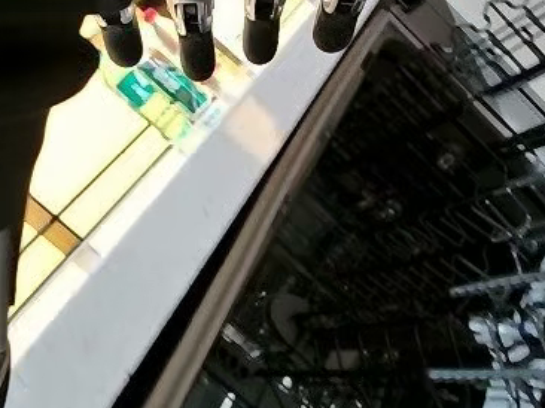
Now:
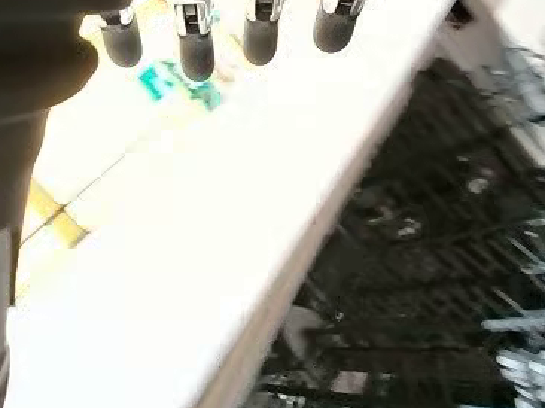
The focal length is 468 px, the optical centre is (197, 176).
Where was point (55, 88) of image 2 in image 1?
on the gripper
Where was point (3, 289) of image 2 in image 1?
on the gripper
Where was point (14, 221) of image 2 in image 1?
on the gripper
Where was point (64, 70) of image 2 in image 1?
on the gripper
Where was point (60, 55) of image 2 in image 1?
on the gripper
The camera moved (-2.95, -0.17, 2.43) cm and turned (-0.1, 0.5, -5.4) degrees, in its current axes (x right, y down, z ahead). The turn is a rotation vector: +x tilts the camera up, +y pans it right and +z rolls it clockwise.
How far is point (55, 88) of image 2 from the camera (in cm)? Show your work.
Match in image 1: it moves with the camera, so can't triangulate
Depth ≈ 6.0 cm
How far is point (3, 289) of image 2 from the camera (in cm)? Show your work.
Match in image 1: it moves with the camera, so can't triangulate
Depth ≈ 7.0 cm
